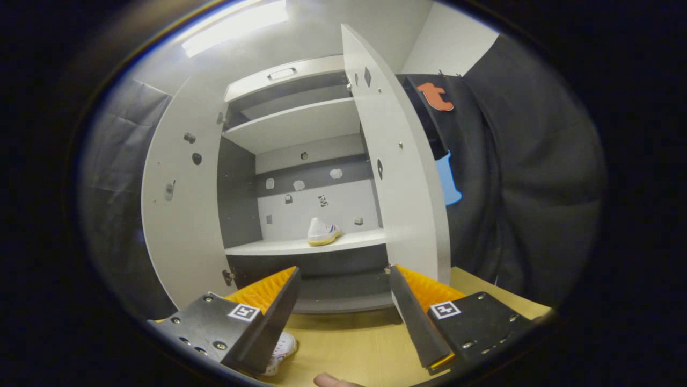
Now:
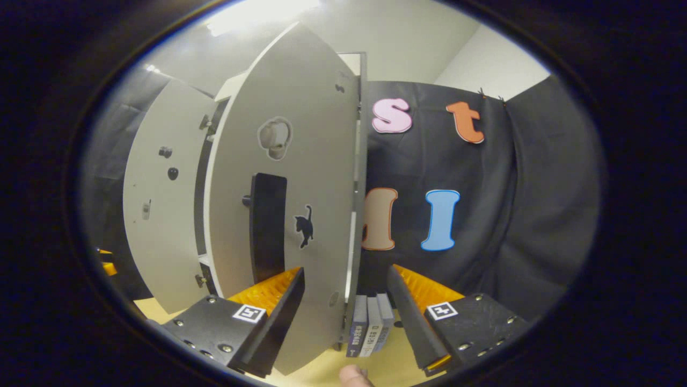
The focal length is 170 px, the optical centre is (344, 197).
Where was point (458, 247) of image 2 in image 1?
[466, 198]
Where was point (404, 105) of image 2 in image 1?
hidden
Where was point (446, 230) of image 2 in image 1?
[451, 183]
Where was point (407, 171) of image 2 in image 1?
hidden
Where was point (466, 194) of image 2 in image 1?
[455, 150]
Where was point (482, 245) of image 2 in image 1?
[486, 192]
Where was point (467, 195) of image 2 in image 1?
[456, 151]
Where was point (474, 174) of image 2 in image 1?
[456, 134]
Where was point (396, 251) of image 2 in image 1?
hidden
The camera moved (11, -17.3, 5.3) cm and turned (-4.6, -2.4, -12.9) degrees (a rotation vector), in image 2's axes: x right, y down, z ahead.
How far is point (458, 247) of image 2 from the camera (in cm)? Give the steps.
In image 1: (466, 198)
Lens distortion: too large to triangulate
Estimated depth ≈ 63.4 cm
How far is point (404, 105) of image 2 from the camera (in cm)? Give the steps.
In image 1: hidden, so can't triangulate
Estimated depth ≈ 71.9 cm
